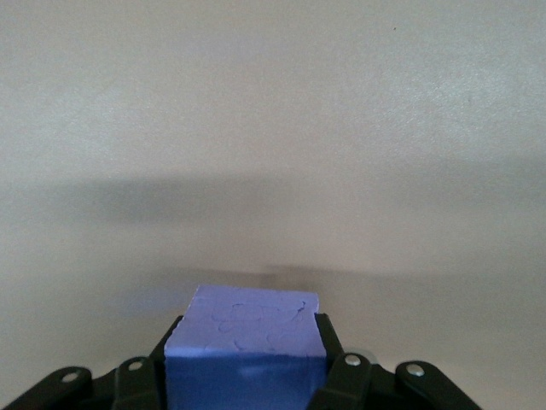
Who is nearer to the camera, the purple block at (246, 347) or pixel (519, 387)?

purple block at (246, 347)

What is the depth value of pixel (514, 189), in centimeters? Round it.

20

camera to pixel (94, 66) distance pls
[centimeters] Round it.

21

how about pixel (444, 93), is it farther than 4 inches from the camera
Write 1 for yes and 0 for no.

1

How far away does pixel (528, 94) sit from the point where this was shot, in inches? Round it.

8

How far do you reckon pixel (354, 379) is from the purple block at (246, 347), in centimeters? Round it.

4

